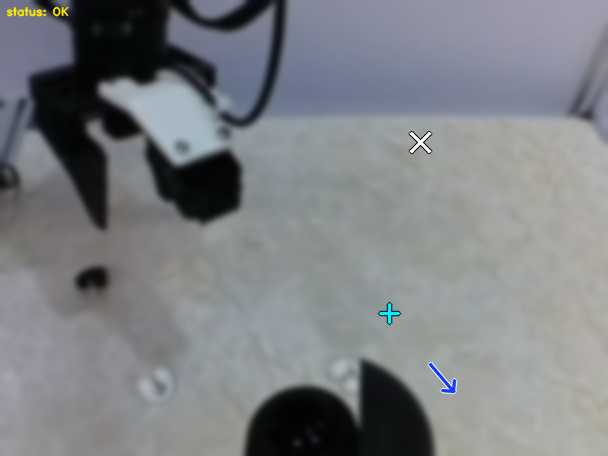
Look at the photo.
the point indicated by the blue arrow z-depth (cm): 41.9
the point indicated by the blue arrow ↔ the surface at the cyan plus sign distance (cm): 8.4
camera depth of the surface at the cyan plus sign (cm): 46.6
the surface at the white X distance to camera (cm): 62.6
